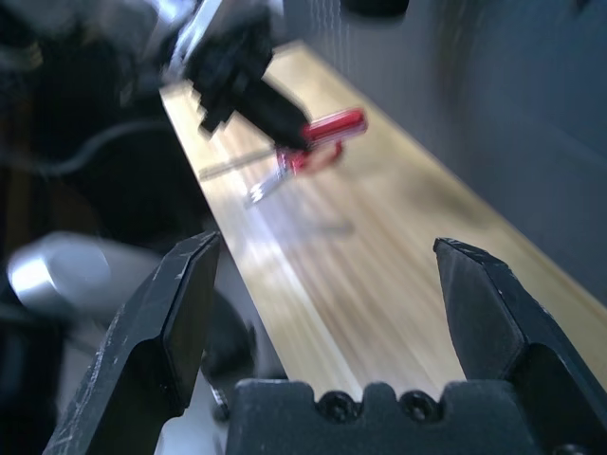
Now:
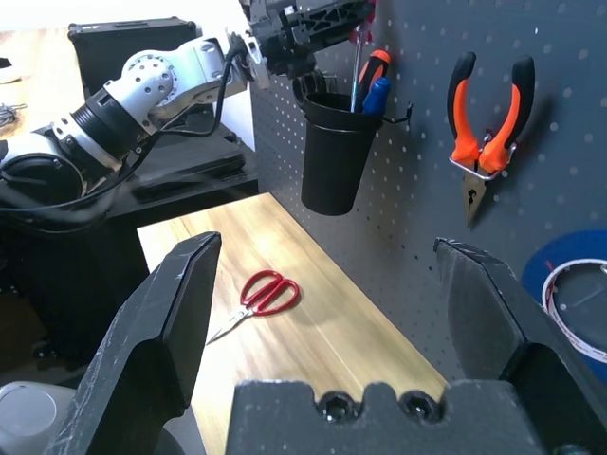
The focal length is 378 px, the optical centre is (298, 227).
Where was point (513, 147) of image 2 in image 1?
out of view
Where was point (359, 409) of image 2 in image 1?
on the gripper
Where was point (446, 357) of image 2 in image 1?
[515, 201]
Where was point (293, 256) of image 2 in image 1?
[334, 109]
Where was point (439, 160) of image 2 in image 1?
out of view
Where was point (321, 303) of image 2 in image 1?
[368, 155]
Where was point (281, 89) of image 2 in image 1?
out of view
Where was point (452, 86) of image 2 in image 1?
out of view
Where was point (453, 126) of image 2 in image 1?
out of view
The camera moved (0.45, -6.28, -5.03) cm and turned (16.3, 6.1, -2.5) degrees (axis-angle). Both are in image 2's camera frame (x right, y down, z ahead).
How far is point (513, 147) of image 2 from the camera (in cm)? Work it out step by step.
Match in image 1: out of view, so can't triangulate
Estimated depth ~ 28.8 cm
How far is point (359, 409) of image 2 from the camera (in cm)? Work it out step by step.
Match in image 1: it moves with the camera, so can't triangulate
Estimated depth ~ 5.9 cm
